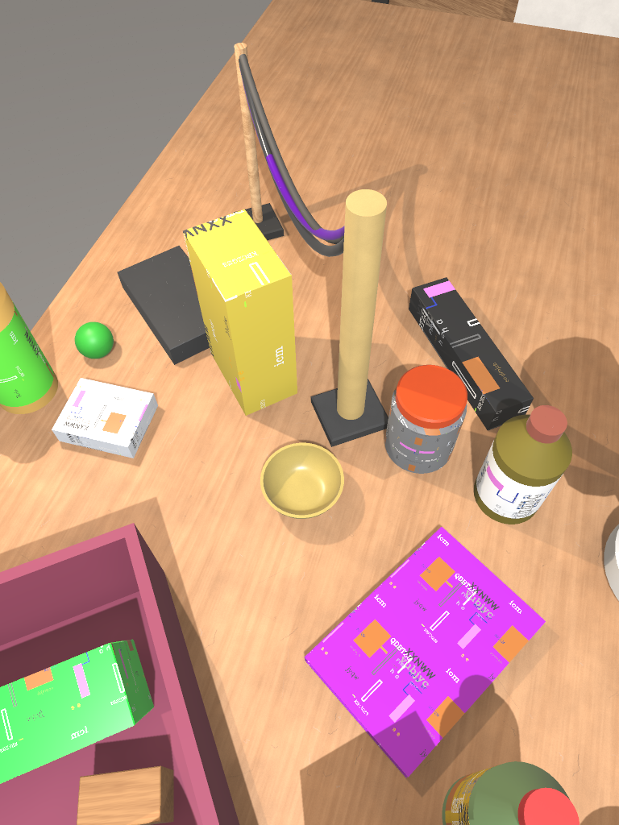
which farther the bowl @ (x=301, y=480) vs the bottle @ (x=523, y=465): bowl
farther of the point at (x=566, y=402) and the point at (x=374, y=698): point at (x=566, y=402)
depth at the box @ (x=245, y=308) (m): 0.57
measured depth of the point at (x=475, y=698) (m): 0.53
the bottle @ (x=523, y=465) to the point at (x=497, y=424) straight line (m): 0.14
